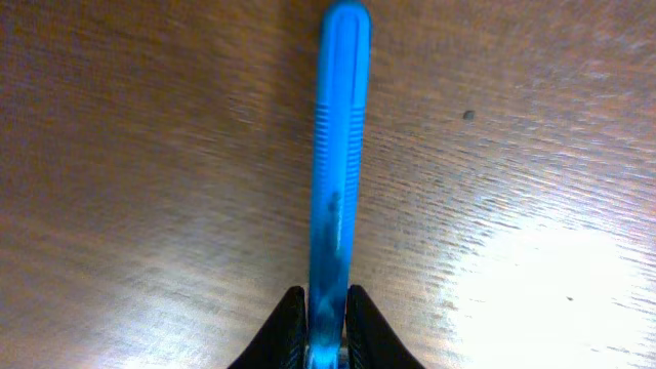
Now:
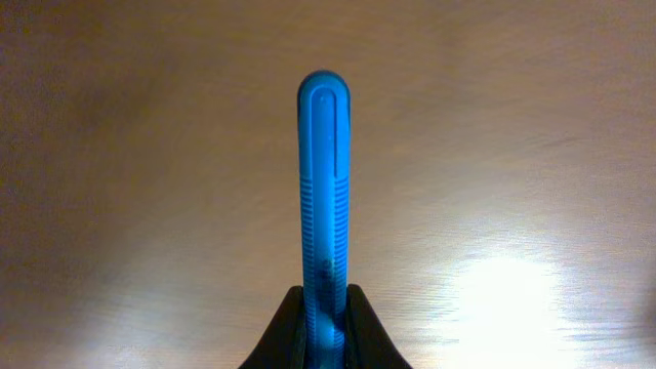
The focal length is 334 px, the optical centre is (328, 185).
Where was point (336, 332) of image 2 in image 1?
moved
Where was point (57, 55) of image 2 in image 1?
out of view
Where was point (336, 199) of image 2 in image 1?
moved
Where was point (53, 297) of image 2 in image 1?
[89, 277]
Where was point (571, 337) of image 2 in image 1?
out of view
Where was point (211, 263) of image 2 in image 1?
[398, 255]
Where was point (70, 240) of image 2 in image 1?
[118, 173]
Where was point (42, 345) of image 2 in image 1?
[73, 348]
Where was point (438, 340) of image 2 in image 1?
out of view
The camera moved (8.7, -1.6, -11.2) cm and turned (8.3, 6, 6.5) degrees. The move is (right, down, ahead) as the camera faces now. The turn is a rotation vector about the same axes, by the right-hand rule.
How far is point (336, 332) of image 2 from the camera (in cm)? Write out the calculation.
Match in image 1: it moved, so can't triangulate
Depth ≈ 7.9 cm
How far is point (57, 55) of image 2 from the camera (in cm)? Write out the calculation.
Match in image 1: out of view, so can't triangulate
Depth ≈ 16.6 cm
